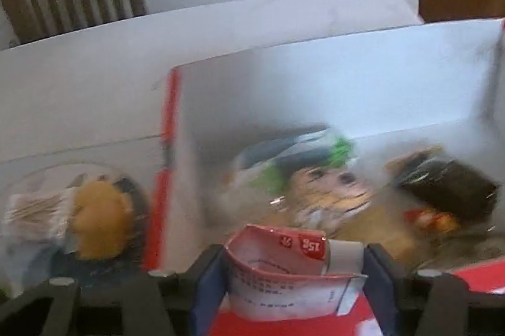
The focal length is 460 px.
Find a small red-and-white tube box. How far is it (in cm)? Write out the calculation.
Pixel: (292, 271)
Edges: (229, 272), (358, 272)
Span in the image = 358 − 229 = 129 px
True span ≈ 3.7 cm
Distance = focal length × true span ÷ span in the image = 460 × 3.7 ÷ 129 = 13.2 cm
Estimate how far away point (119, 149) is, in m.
0.422
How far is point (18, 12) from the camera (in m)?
1.093
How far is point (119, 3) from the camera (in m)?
1.165
